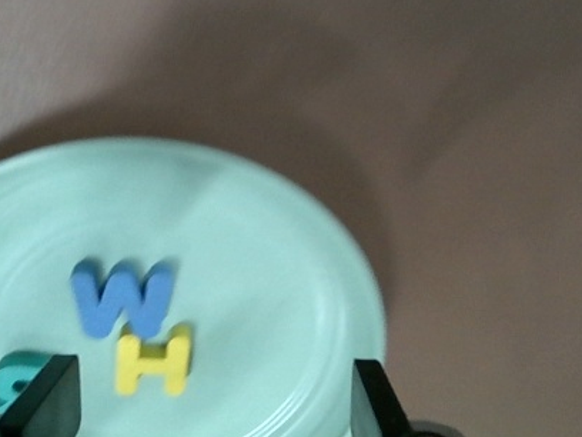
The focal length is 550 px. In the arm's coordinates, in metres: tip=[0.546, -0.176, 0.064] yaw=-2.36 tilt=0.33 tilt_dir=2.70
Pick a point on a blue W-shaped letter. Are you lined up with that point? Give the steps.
Blue W-shaped letter: pixel (121, 294)
Spot straight below the gripper: (206, 276)
Offset right in the picture ≈ -0.034 m
Offset up in the picture ≈ -0.002 m
Picture right, in the arm's axes = (cos(yaw), sin(yaw)) = (cos(-2.36), sin(-2.36)) = (-0.710, -0.704)
Picture up, in the arm's axes = (-sin(yaw), cos(yaw)) = (0.704, -0.710)
Move = offset right * picture right + offset up * picture up = -0.034 * (-0.710, -0.704) + (-0.002) * (0.704, -0.710) = (0.023, 0.025) m
Goal = tip + move = (0.546, -0.176) + (0.023, 0.025) = (0.569, -0.151) m
Length of the move = sqrt(0.023^2 + 0.025^2) = 0.034 m
Lined up (within 0.02 m)? 0.034 >= 0.02, so no
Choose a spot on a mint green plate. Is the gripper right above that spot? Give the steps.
Mint green plate: pixel (261, 252)
Spot straight below the gripper: (206, 276)
Offset right in the picture ≈ 0.023 m
Offset up in the picture ≈ 0.010 m
Picture right, in the arm's axes = (cos(yaw), sin(yaw)) = (cos(-2.36), sin(-2.36)) = (-0.710, -0.704)
Picture up, in the arm's axes = (-sin(yaw), cos(yaw)) = (0.704, -0.710)
Move = offset right * picture right + offset up * picture up = 0.023 * (-0.710, -0.704) + 0.010 * (0.704, -0.710) = (-0.009, -0.023) m
Goal = tip + move = (0.546, -0.176) + (-0.009, -0.023) = (0.537, -0.199) m
Length of the move = sqrt((-0.009)^2 + (-0.023)^2) = 0.025 m
Lined up (within 0.02 m)? 0.025 >= 0.02, so no
